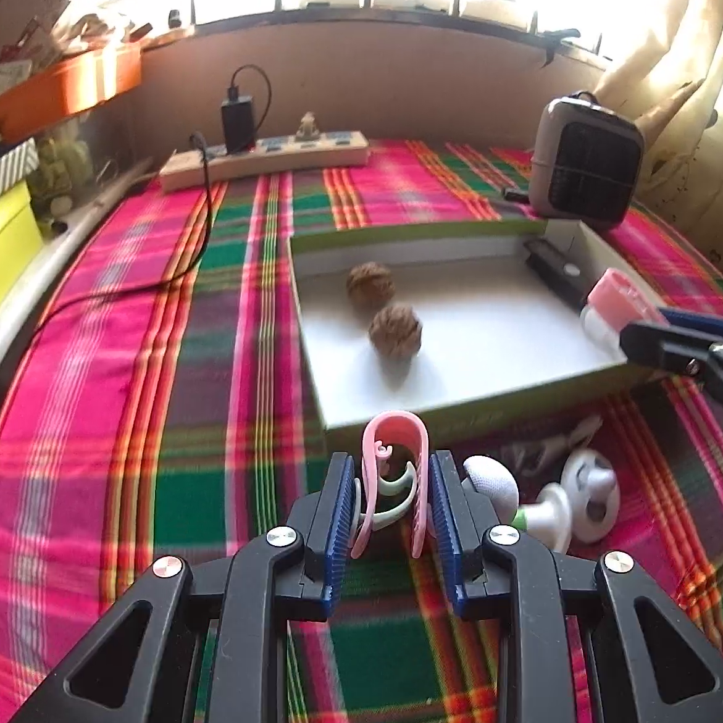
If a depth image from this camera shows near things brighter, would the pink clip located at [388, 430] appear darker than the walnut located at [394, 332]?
no
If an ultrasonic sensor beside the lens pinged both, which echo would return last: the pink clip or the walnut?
the walnut
